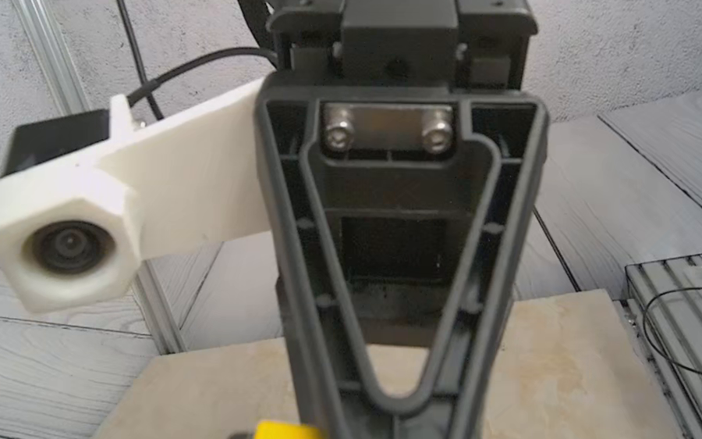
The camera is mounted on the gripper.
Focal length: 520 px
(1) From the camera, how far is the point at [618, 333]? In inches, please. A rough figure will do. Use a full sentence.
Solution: The range from the camera to the point at [618, 333] is 24 in.
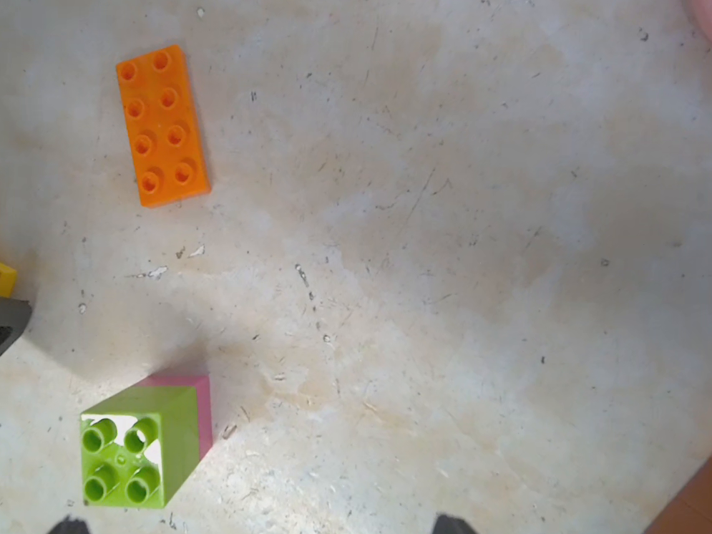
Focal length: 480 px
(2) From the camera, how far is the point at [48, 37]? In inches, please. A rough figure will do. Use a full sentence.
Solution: The range from the camera to the point at [48, 37] is 8 in.
